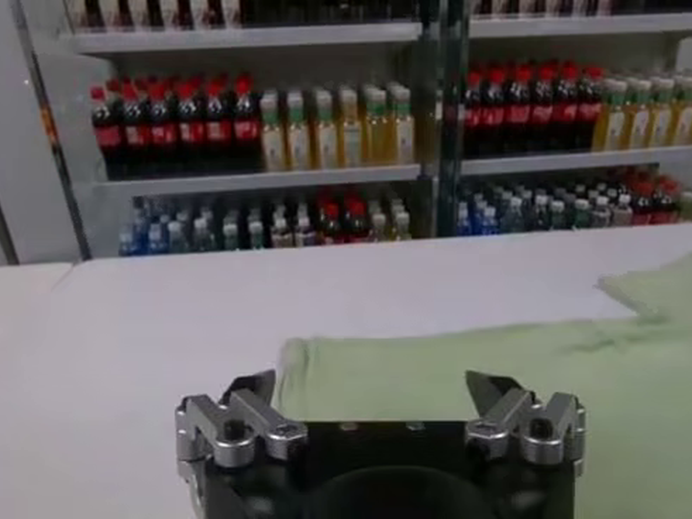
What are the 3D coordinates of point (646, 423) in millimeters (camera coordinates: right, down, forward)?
(217, 119, 332)

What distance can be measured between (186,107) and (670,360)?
3.813 ft

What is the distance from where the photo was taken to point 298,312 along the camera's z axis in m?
0.481

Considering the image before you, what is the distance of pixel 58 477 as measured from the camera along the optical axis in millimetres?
302

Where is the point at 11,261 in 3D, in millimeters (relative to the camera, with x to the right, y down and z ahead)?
(-1390, 9, 1911)

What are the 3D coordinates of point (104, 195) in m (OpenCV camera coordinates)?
(-0.653, -0.173, 1.253)

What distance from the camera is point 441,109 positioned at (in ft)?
3.826

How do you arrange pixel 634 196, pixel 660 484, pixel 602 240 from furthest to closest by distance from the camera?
pixel 634 196 → pixel 602 240 → pixel 660 484

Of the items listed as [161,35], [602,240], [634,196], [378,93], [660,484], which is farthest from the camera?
[634,196]

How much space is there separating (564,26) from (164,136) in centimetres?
108.9

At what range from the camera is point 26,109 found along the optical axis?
169.9cm

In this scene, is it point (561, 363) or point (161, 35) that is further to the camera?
point (161, 35)

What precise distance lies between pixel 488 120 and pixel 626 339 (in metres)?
0.992

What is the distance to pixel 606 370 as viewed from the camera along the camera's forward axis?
1.270 ft

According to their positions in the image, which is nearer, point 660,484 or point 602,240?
point 660,484

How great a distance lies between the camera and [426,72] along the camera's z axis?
47.46 inches

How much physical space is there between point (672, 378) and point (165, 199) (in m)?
1.444

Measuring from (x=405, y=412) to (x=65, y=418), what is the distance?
10.26 inches

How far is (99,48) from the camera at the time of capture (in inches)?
44.07

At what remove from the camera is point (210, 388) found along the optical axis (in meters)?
0.379

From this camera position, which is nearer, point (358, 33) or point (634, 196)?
point (358, 33)

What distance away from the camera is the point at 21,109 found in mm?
1698
